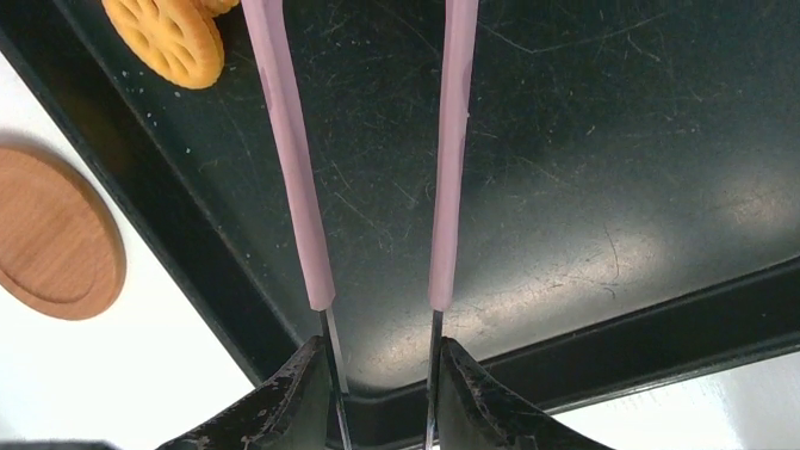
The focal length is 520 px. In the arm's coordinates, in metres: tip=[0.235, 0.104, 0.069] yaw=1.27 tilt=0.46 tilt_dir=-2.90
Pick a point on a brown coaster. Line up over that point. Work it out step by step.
Brown coaster: pixel (38, 227)
Where the gripper would land: (423, 256)
Error right in the image ≈ -0.184 m
Error up in the image ≈ -0.006 m (measured in the arm's xy plane; from this camera angle, the point appears above the landing spot)
Image right, in the arm's axes = (cos(yaw), sin(yaw)) = (cos(1.27), sin(1.27)) = (0.296, 0.955)
Image up, in the arm's axes = (-sin(yaw), cos(yaw)) = (-0.955, 0.296)
Move = error right × image right + error up × image up = -0.184 × (0.296, 0.955) + (-0.006) × (-0.955, 0.296) = (-0.049, -0.177) m
Goal = tip + move = (0.235, 0.104) + (-0.049, -0.177) = (0.186, -0.073) m
Length of the move = √((-0.049)² + (-0.177)²) = 0.184 m
Lined up to begin with (within 0.02 m)? 0.184 ≥ 0.02, so no
